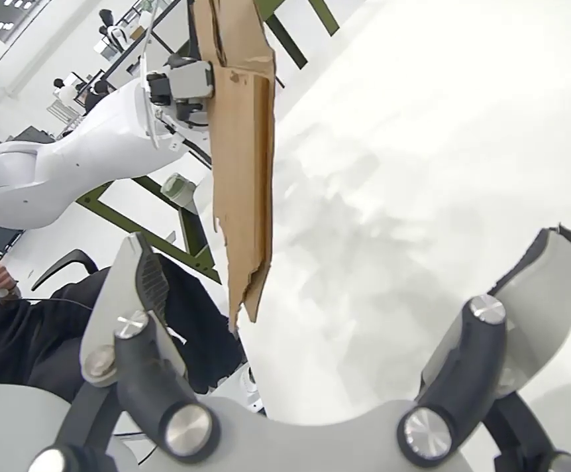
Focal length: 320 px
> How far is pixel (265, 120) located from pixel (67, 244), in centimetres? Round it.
About 403 centimetres
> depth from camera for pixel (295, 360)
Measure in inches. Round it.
About 13 inches
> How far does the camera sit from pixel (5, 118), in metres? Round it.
About 5.19 metres
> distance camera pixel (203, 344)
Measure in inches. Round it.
About 38 inches
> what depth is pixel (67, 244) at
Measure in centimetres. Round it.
About 346 centimetres
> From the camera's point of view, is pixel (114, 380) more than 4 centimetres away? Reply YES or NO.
YES
